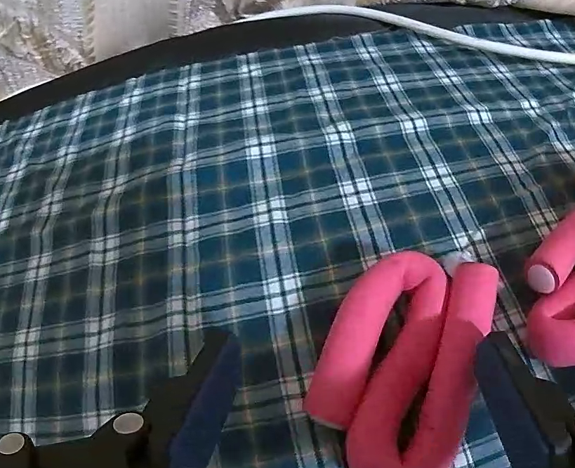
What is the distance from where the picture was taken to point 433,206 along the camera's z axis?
0.570 ft

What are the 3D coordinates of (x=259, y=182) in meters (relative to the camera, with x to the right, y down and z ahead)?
(-0.013, -0.023, 0.192)

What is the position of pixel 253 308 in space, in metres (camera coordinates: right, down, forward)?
(-0.012, 0.027, 0.155)

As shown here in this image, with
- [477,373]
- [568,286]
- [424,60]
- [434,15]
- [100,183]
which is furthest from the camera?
[434,15]

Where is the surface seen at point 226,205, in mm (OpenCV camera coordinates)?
(-27, -12, 186)

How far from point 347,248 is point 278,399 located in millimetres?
64

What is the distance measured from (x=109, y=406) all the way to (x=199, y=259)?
2.66 inches

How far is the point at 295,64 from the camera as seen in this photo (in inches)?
9.93

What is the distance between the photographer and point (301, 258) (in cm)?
16.6

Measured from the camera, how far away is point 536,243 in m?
0.156

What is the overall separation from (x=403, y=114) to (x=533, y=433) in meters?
0.175

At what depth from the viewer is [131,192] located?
7.80 inches

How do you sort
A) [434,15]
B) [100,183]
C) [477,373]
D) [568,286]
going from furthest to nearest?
[434,15], [100,183], [568,286], [477,373]

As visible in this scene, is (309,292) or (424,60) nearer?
(309,292)

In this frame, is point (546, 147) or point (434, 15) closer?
point (546, 147)

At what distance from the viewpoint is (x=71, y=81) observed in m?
0.280

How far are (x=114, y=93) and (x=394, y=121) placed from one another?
17.9cm

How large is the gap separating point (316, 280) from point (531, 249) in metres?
0.087

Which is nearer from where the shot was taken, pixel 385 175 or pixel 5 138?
pixel 385 175

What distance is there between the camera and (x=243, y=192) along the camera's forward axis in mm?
190

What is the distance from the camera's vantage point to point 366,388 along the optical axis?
0.119 m

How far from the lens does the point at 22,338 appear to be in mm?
157

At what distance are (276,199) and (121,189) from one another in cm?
7.8
